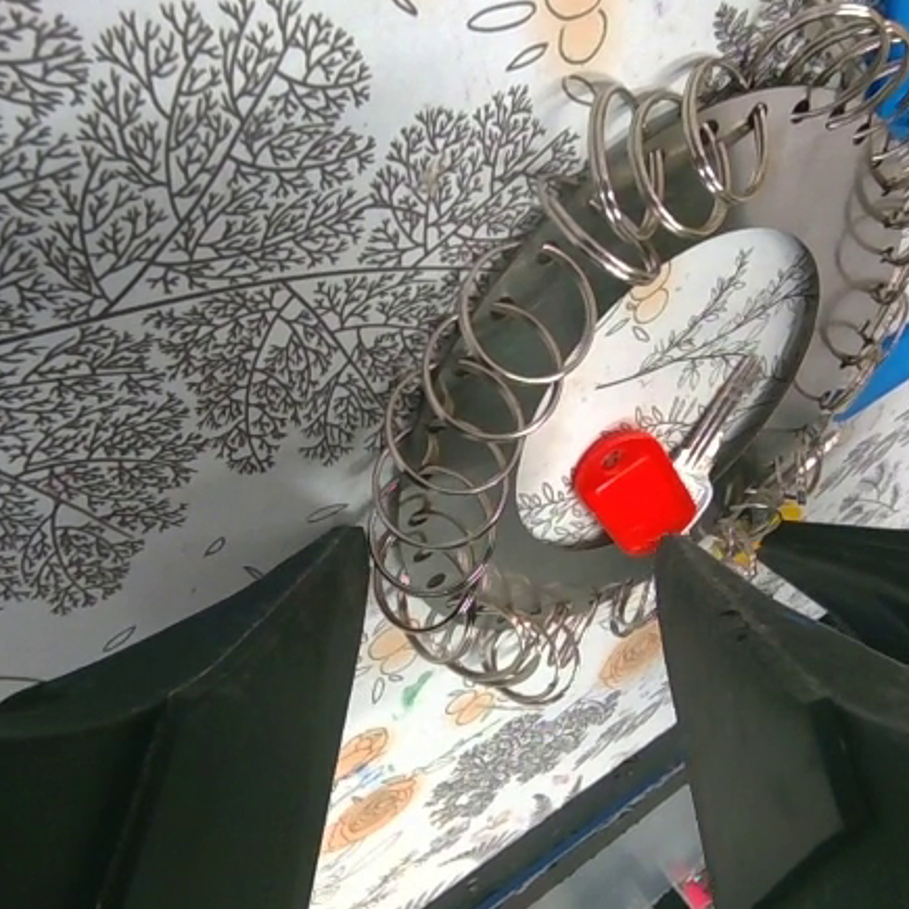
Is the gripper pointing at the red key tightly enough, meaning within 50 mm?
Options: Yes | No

Yes

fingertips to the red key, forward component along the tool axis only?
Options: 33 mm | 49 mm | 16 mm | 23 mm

33 mm

